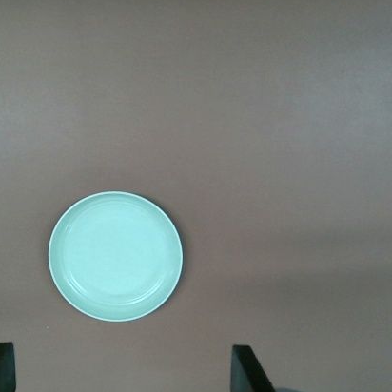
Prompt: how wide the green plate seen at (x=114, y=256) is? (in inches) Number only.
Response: 7.9

